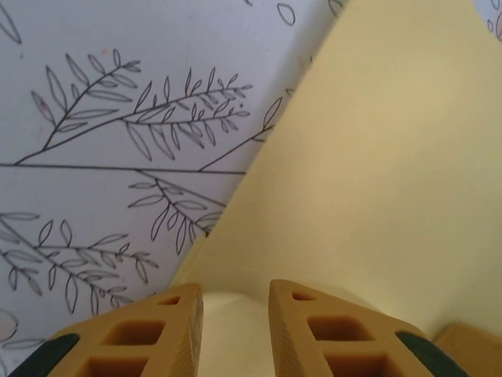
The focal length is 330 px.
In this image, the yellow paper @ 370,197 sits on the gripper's right.
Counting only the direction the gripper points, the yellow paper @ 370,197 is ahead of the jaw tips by 26 mm.
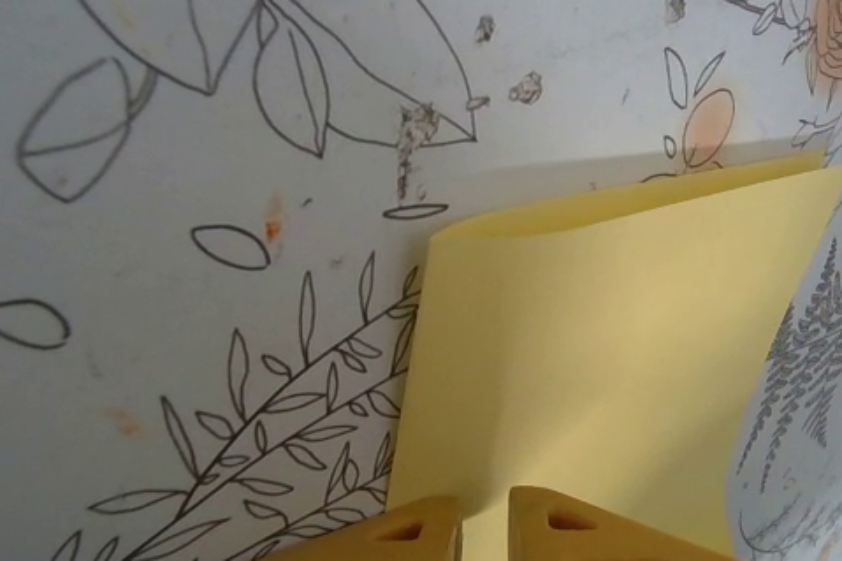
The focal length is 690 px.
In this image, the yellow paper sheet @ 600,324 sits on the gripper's right.
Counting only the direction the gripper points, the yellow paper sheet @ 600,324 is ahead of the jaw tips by 16 mm.
